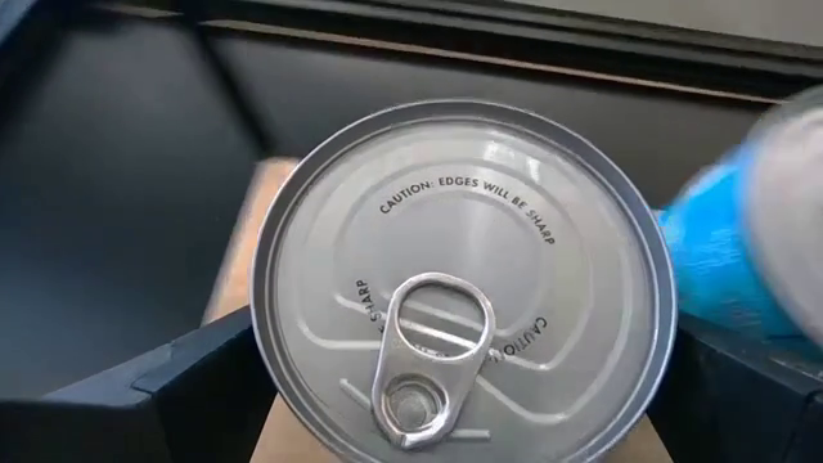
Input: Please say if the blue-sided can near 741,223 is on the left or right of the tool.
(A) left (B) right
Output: (B) right
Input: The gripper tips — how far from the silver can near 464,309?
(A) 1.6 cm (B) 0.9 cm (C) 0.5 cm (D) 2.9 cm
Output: (D) 2.9 cm
